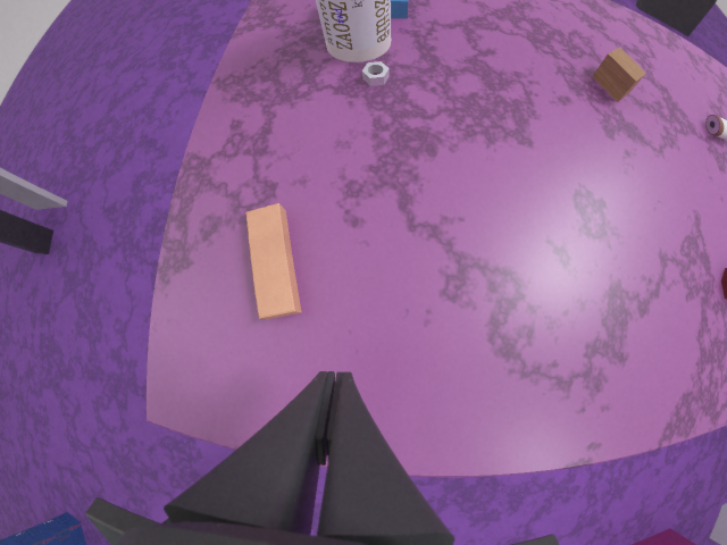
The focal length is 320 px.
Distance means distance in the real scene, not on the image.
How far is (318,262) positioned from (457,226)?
96 millimetres

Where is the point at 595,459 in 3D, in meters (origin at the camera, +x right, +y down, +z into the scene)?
(0.175, 0.140, 0.171)

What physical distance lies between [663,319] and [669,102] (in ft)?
0.859

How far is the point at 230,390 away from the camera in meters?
0.202

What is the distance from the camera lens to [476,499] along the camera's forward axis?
824 millimetres

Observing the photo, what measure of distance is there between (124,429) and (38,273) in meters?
1.021

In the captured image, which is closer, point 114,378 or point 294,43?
point 294,43

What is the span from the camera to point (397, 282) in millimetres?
207

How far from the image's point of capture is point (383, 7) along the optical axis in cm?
19.2

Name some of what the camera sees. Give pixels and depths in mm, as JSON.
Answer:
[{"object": "nut", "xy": [375, 69], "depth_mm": 235}, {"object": "block", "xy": [272, 262], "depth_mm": 198}]

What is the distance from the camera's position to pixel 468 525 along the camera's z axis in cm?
80.6

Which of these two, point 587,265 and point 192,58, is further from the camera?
point 192,58

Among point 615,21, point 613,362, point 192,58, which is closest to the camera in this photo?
point 613,362

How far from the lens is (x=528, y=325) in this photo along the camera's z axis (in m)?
0.195

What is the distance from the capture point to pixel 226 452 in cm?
90.8

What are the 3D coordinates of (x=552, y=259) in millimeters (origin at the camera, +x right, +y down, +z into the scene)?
(133, -9, 201)

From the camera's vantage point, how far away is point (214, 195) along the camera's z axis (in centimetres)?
22.9

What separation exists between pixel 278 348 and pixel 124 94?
1941 mm
